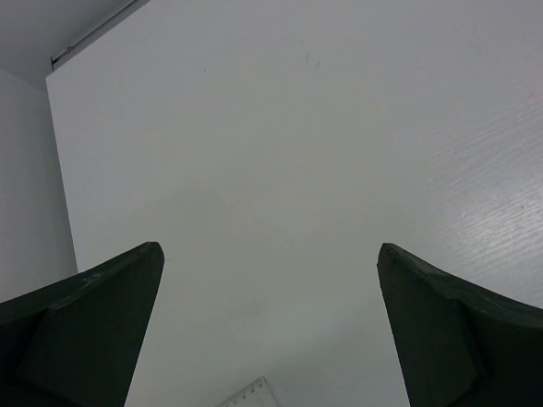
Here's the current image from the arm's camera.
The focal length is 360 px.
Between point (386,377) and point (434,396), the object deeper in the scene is point (386,377).
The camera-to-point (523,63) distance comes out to 29.3 centimeters.
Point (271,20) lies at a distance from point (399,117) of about 19.1 centimeters.
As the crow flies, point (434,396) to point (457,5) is 35.4 centimeters.
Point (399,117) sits 32.4 centimeters from the camera.
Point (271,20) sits 40.6 centimeters from the camera.
